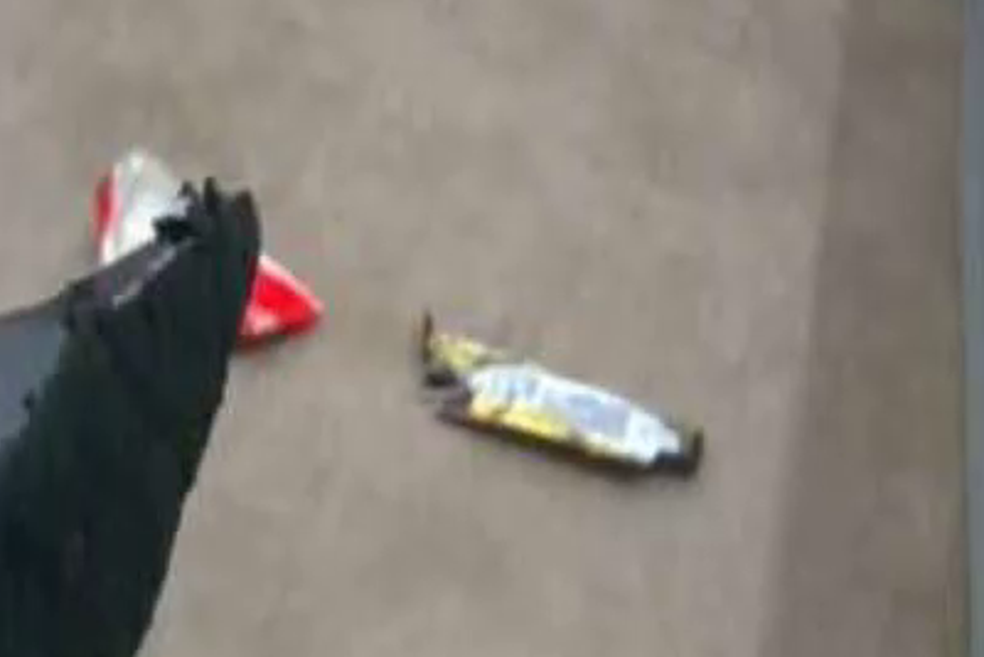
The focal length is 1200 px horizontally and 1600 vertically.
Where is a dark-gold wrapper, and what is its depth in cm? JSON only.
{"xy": [564, 409], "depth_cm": 79.3}
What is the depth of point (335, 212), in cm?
92.2
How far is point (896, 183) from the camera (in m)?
1.143
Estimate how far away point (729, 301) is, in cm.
95.9
